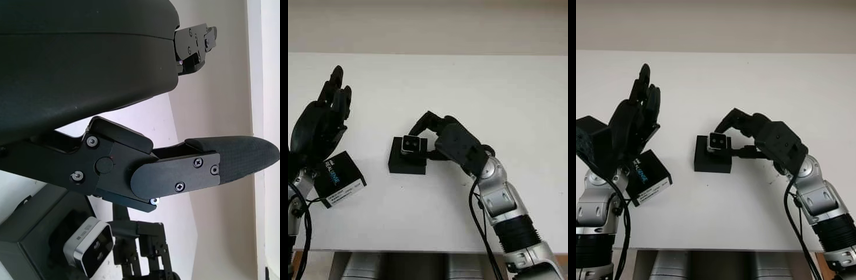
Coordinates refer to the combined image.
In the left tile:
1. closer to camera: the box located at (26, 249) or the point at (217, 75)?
the box located at (26, 249)
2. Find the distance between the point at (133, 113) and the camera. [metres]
0.46 m
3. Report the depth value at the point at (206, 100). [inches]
26 in
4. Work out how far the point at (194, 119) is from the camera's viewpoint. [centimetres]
69 cm
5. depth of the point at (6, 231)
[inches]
7 in
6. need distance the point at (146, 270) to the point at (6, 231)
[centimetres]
35 cm
